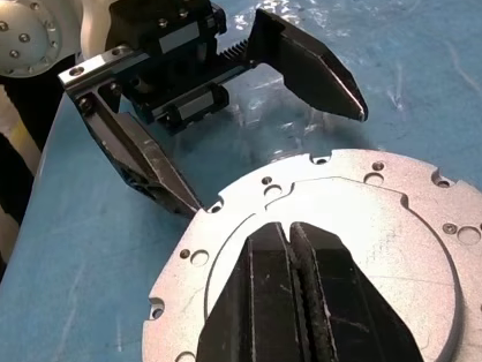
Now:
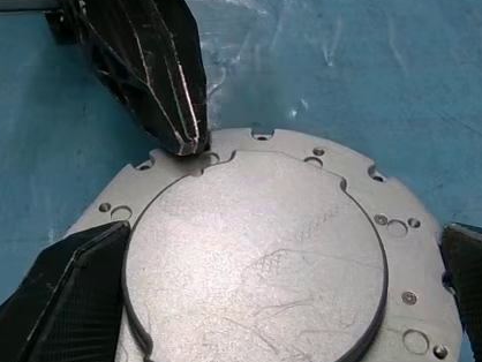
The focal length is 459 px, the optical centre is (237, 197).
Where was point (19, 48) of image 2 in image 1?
hidden
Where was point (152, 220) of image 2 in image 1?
hidden
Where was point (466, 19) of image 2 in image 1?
out of view
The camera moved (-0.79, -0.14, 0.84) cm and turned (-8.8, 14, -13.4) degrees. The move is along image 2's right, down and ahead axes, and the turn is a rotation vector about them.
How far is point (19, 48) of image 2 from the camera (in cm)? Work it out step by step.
Match in image 1: hidden, so can't triangulate
Depth ≈ 20.8 cm
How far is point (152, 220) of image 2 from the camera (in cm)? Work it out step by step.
Match in image 1: hidden, so can't triangulate
Depth ≈ 9.8 cm
